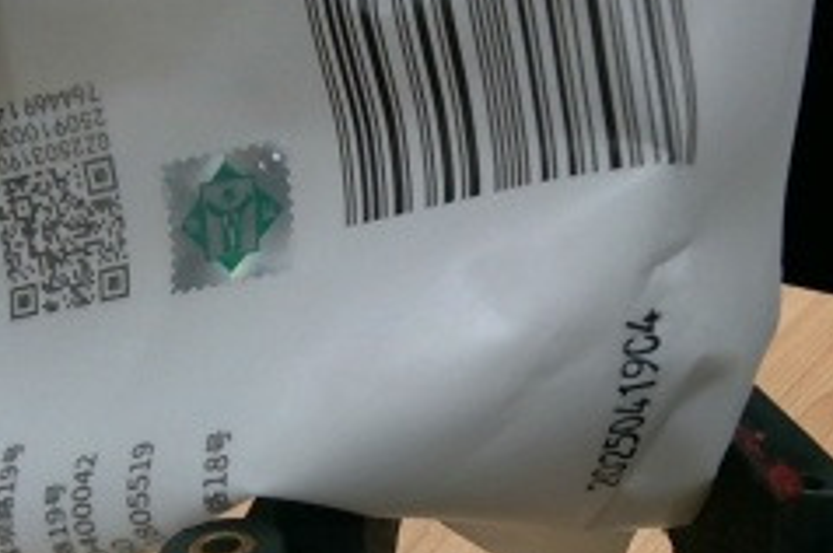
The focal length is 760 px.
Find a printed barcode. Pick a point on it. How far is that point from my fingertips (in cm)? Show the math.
Where the fingertips would meet: pixel (523, 432), depth ≈ 11.4 cm
Printed barcode: pixel (505, 64), depth ≈ 5.8 cm
Ahead = object depth − fingertip depth = 5.8 − 11.4 = -5.6 cm
Right of the fingertips ≈ -0.6 cm
Down from the fingertips ≈ -3.2 cm
Total distance = √(ahead² + right² + down²) = √((-5.6)² + (-0.6)² + (-3.2)²) = 6.5 cm
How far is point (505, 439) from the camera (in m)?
0.06
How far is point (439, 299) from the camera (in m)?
0.06
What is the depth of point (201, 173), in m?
0.07
